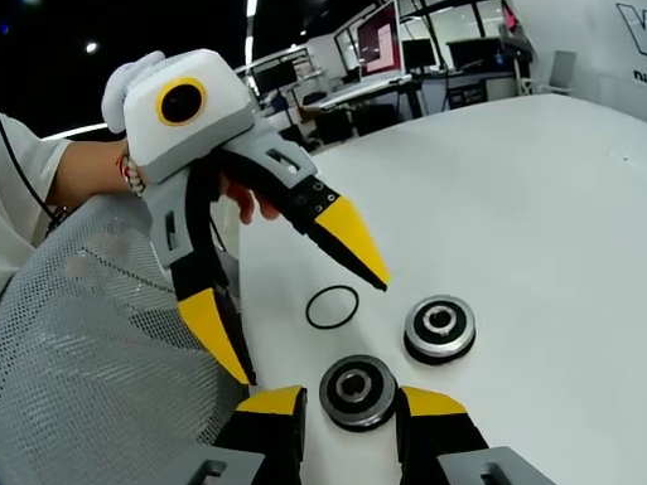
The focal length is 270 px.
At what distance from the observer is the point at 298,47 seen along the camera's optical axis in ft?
14.438

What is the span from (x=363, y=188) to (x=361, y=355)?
0.259m

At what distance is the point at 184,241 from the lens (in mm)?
128

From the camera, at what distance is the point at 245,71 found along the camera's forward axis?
4571 millimetres

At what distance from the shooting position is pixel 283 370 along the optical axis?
0.169 metres

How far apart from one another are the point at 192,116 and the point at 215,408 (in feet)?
0.660

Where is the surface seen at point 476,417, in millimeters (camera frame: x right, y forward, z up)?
(77, 98, -90)

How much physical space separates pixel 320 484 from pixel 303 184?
16.4cm

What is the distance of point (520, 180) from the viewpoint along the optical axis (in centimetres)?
24.7

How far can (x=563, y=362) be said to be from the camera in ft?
0.308

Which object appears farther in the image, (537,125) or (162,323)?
(537,125)

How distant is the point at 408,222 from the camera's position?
0.847ft

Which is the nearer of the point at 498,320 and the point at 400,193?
the point at 498,320

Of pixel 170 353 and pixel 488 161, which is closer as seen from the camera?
pixel 170 353

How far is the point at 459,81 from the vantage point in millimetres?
1625

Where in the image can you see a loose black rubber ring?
(333, 308)

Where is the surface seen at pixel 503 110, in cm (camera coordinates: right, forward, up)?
(45.8, 51.7, 36.0)

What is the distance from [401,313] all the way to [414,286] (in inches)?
1.02
